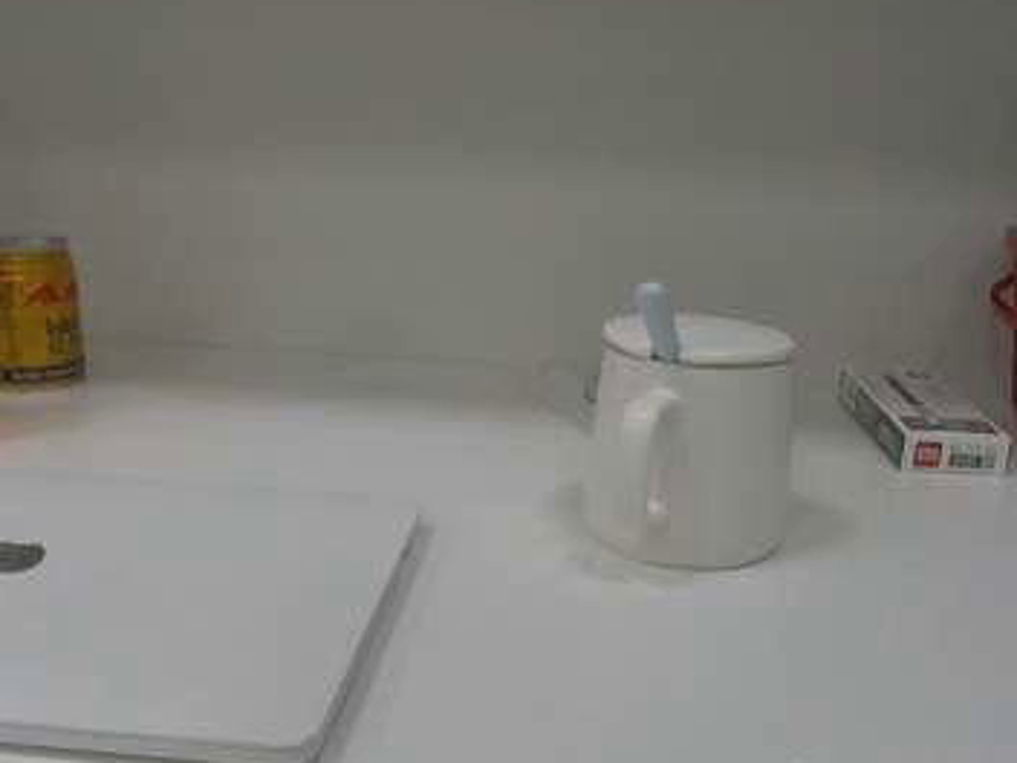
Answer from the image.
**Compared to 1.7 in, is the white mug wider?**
Yes

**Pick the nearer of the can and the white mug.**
white mug

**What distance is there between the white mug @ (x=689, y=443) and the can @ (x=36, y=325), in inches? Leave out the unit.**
17.2

